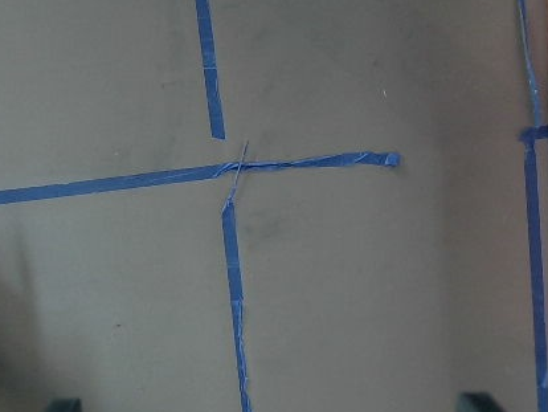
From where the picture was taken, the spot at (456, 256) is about 19.2 inches away.
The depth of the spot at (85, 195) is 17.5 inches.
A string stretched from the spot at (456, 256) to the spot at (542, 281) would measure 2.8 inches.
